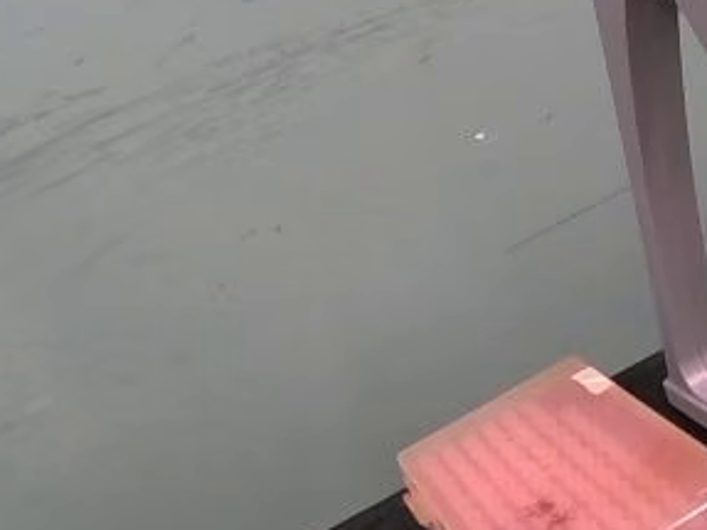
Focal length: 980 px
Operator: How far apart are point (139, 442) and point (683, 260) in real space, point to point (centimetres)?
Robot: approximately 47.7 centimetres
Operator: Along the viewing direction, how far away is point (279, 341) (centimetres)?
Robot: approximately 72.5 centimetres
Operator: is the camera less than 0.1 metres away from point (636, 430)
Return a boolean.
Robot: false
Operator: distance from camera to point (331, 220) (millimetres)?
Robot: approximately 706 millimetres
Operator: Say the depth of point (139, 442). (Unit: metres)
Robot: approximately 0.725 metres
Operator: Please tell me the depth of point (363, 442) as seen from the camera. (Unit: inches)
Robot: approximately 30.0 inches
